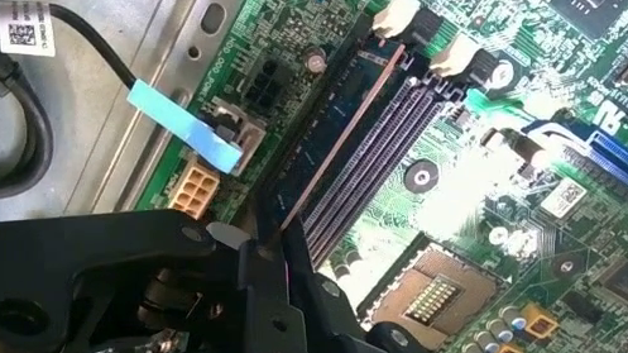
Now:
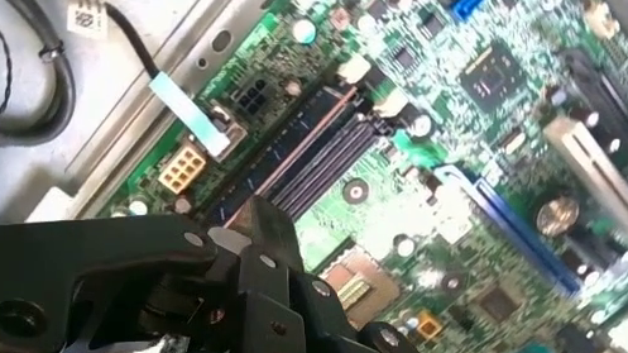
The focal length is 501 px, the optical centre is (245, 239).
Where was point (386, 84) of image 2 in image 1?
[443, 29]
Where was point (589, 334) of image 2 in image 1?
out of view
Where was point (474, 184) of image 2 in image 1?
[587, 139]
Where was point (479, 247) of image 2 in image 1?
[599, 216]
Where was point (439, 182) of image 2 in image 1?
[535, 146]
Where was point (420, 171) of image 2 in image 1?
[505, 135]
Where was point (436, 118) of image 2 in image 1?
[520, 59]
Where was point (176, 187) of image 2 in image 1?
[192, 214]
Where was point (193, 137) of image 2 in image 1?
[197, 153]
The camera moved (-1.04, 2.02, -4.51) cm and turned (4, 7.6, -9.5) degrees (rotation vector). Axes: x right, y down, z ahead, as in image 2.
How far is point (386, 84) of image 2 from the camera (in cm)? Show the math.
Match in image 1: (443, 29)
Lens distortion: small
Corrected for the turn = (443, 29) rotated by (-4, -7.6, 9.5) degrees = (393, 105)
Shift in y = 105 - 84 = 21 px
Pixels from centre = 105 - 239 = -134 px
Depth = (focal length × move down - pixels from centre × move ahead) / shift = (501 × 2.02 - (-134) × (-4.51)) / 21 = (1012.02 - 604.34) / 21 = 407.68 / 21 = 19.4 cm
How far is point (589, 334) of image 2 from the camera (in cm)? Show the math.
Match in image 1: out of view, so can't triangulate
Depth ≈ 26.0 cm
